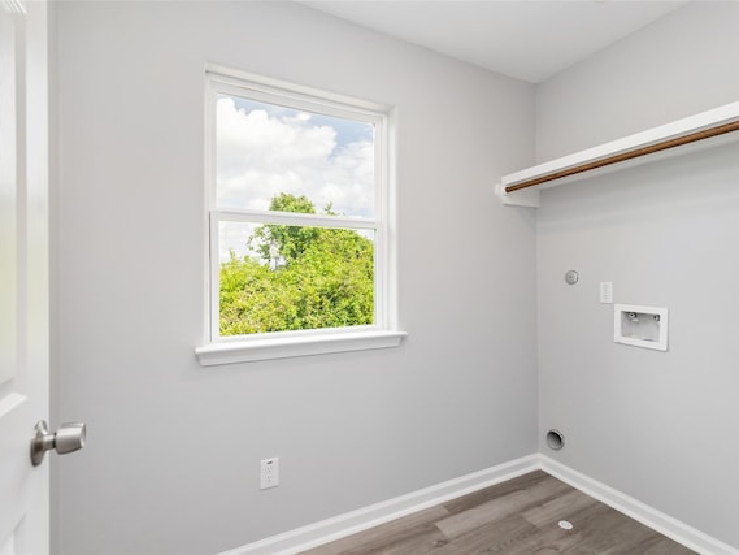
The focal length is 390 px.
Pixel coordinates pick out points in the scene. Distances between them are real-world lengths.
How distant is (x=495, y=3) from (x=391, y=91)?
0.61 metres

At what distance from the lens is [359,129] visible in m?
2.06

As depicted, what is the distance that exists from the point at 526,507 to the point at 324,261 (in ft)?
5.59

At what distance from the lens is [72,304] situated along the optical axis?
1.43 m

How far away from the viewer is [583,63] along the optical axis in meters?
2.23

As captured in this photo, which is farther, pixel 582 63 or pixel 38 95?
pixel 582 63

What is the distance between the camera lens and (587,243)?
2.20 m

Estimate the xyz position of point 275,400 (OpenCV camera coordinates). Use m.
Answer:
(-0.41, 0.55, 1.76)

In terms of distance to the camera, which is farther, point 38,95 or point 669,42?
point 669,42

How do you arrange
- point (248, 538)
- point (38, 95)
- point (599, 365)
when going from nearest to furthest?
1. point (38, 95)
2. point (248, 538)
3. point (599, 365)

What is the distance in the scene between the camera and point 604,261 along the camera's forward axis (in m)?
2.12

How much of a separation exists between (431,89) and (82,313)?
1936mm

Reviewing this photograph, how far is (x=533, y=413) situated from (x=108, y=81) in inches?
109

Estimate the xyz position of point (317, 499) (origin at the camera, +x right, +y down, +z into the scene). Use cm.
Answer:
(-24, 105, 185)

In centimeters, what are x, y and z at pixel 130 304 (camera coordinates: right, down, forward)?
(-90, 10, 151)

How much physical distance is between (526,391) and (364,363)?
1.20 metres

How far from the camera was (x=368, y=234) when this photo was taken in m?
2.09

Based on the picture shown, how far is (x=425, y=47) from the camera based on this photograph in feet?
6.95

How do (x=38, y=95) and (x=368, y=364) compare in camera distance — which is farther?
(x=368, y=364)

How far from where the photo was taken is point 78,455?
1435 millimetres

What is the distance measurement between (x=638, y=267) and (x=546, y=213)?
657 millimetres

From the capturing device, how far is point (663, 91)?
6.13 feet

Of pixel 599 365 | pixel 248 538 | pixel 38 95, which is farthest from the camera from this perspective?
pixel 599 365
